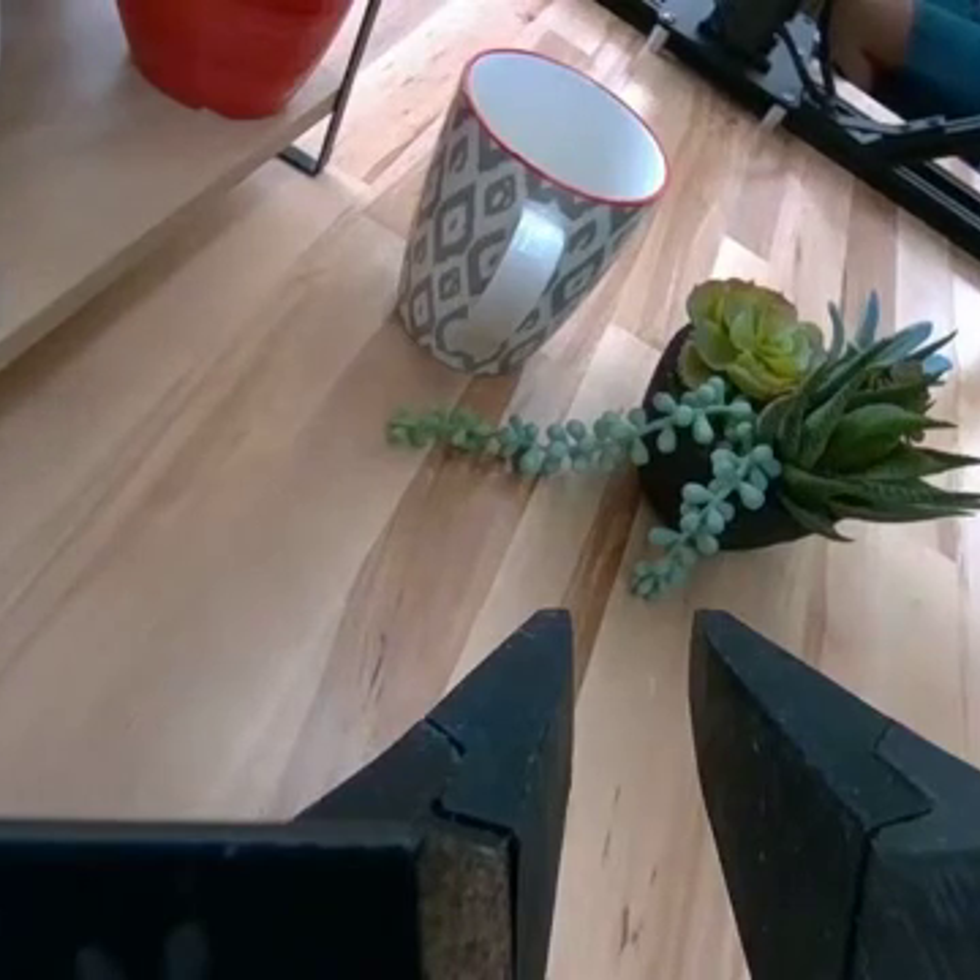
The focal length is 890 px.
<question>How far should the jaws open to grab the grey-patterned white mug at pixel x=491, y=249?
[a] 5.0 cm
[b] 7.4 cm
[c] 3.3 cm</question>
<answer>[b] 7.4 cm</answer>
<question>Determine the physical width of the plant at pixel x=752, y=344.
[a] 11.3 cm
[b] 5.4 cm
[c] 7.8 cm</question>
<answer>[b] 5.4 cm</answer>
<question>Compute the real length of the grey-patterned white mug at pixel x=491, y=249.
[a] 8.4 cm
[b] 12.1 cm
[c] 5.8 cm
[d] 17.5 cm</question>
<answer>[b] 12.1 cm</answer>
<question>Estimate the distance that separates the grey-patterned white mug at pixel x=491, y=249 and the plant at pixel x=752, y=344.
[a] 52.2 cm
[b] 23.8 cm
[c] 10.9 cm
[d] 5.0 cm</question>
<answer>[c] 10.9 cm</answer>
